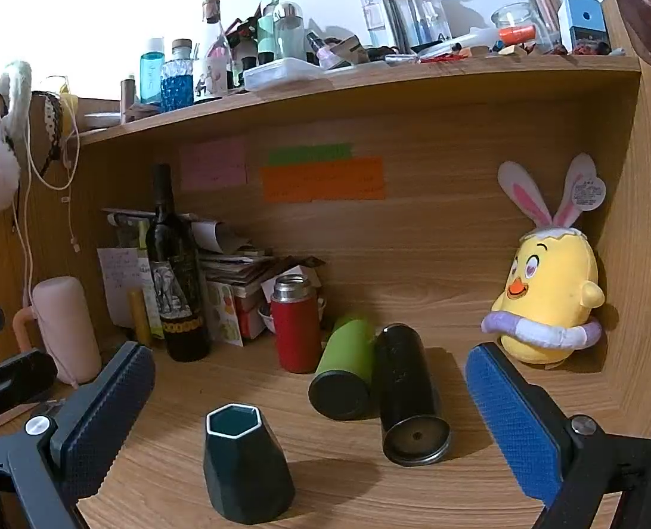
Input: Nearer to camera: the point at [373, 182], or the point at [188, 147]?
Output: the point at [373, 182]
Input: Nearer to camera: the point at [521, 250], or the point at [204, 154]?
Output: the point at [521, 250]
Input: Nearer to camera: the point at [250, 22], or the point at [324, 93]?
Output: the point at [324, 93]
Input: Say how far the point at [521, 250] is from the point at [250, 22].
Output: ~52.5 cm
